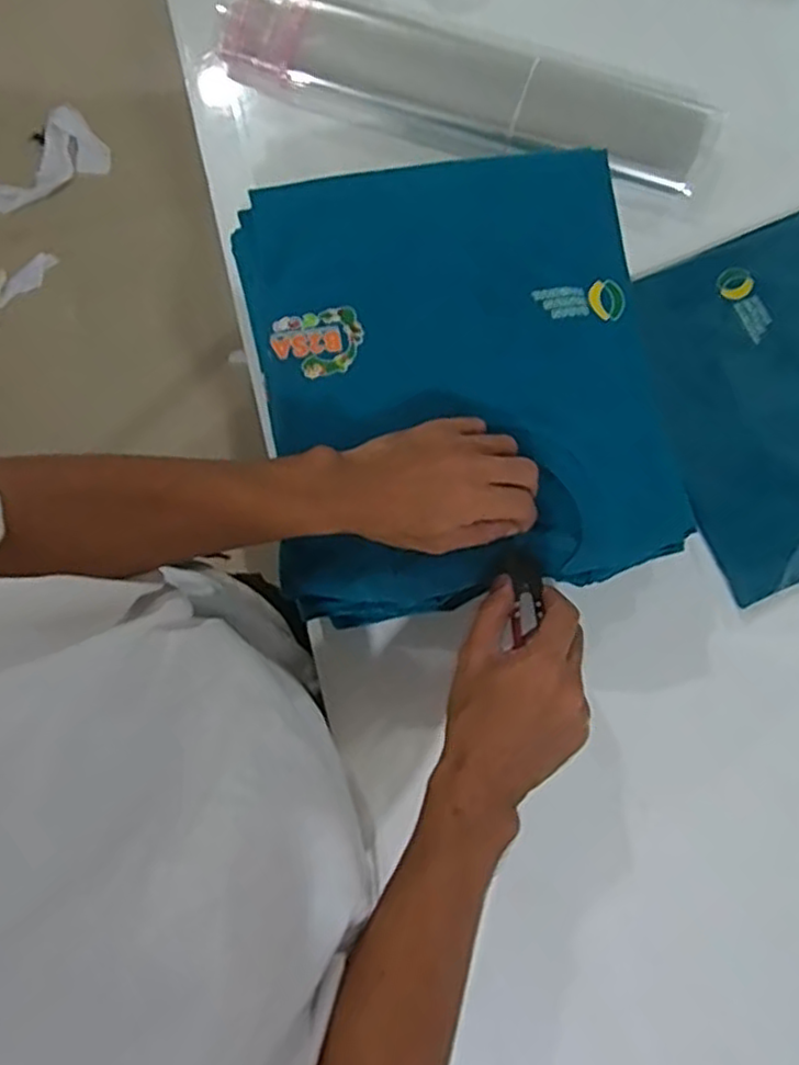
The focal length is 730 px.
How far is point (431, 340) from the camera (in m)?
0.53
